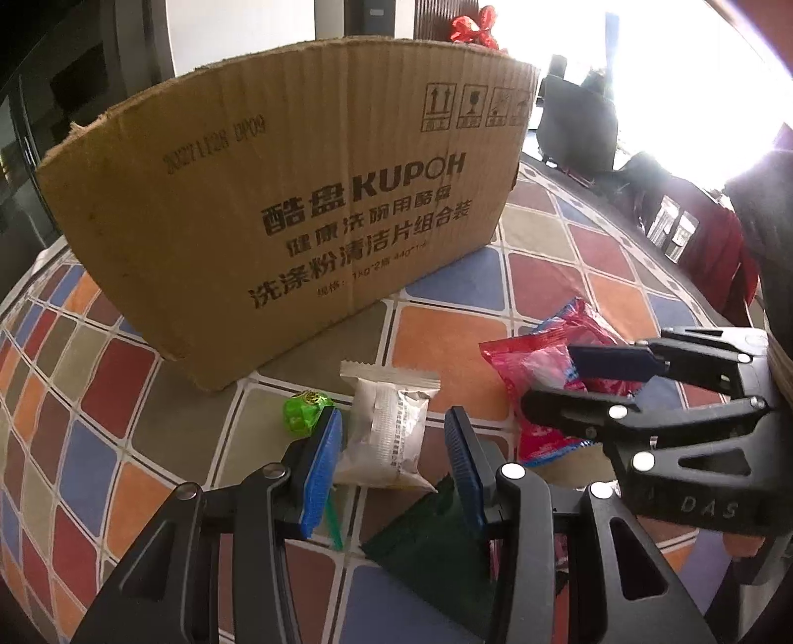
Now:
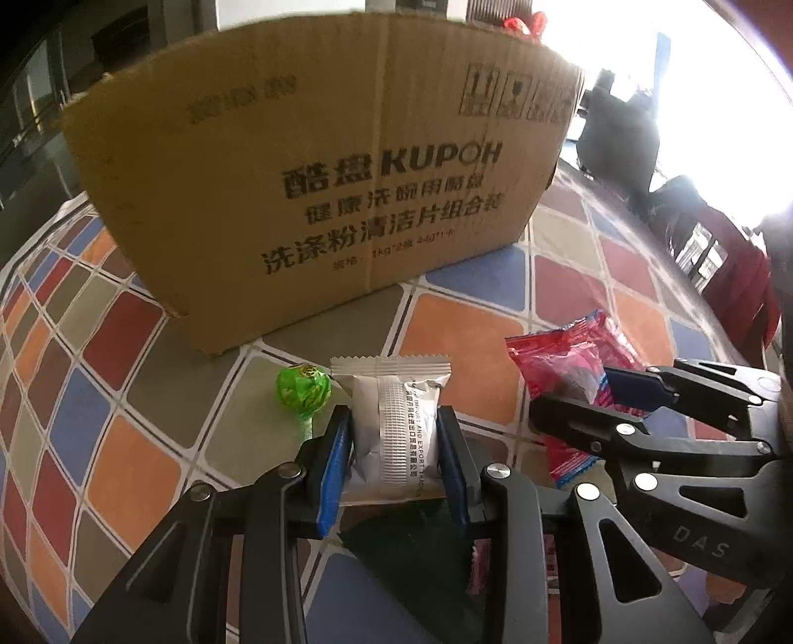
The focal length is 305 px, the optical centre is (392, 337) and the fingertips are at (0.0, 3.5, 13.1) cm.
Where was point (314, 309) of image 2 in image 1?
[304, 335]
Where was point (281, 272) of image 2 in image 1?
[269, 305]
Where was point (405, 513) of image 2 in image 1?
[417, 513]
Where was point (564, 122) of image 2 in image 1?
[522, 124]
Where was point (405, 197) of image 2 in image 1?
[378, 218]
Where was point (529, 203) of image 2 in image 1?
[497, 205]
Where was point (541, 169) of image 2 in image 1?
[505, 171]
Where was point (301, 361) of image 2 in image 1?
[301, 388]
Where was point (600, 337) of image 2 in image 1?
[581, 323]
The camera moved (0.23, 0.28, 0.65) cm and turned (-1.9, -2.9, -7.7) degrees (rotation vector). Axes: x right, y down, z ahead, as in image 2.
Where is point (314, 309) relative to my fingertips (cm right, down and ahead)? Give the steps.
Same point in image 1: (304, 335)
Lens distortion: small
Corrected for the turn = (304, 335) rotated by (1.9, 2.9, 7.7) degrees = (322, 314)
Disparity in x = 322 - 314 = 8 px, too small to triangulate
Estimated depth ≈ 16.4 cm
Right of the camera = (x - centre x) * depth / focal length = (314 - 392) * 16.4 / 305 = -4.2 cm
Down from the camera = (y - centre y) * depth / focal length = (309 - 337) * 16.4 / 305 = -1.5 cm
Offset = (right, down, depth) - fingertips = (-4.2, -1.5, 16.4) - (0.0, 3.5, 13.1) = (-4.2, -5.0, 3.3) cm
Between the fingers? no
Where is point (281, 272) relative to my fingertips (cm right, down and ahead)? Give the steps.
Same point in image 1: (269, 305)
Lens distortion: small
Corrected for the turn = (269, 305) rotated by (1.9, 2.9, 7.7) degrees = (292, 280)
Disparity in x = 292 - 281 = 11 px
Pixels from centre = 292 - 392 = -100 px
Depth = (focal length * move right - pixels from centre * move ahead) / disparity = (305 * 0.23 - (-100) * 0.65) / 11 = (70.15 - (-65)) / 11 = 135.15 / 11 = 12.3 cm
Right of the camera ≈ -4.8 cm
Down from the camera ≈ -2.8 cm
Offset = (right, down, depth) - fingertips = (-4.8, -2.8, 12.3) - (0.0, 3.5, 13.1) = (-4.8, -6.3, -0.8) cm
Between the fingers? no
